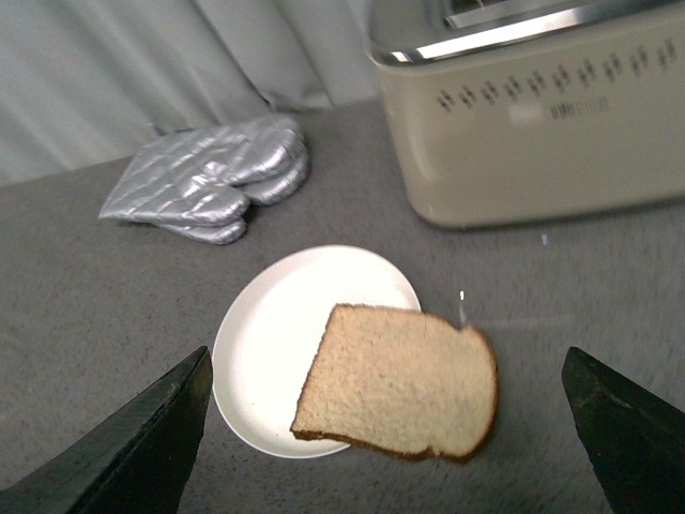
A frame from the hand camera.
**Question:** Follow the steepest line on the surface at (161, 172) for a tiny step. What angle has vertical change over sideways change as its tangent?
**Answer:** 1 degree

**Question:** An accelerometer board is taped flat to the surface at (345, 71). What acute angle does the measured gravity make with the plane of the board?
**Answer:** 5 degrees

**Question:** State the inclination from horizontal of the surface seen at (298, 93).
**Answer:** 86 degrees

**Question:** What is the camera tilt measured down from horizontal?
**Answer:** 50 degrees

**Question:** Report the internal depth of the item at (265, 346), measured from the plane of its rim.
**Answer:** 0.016 m

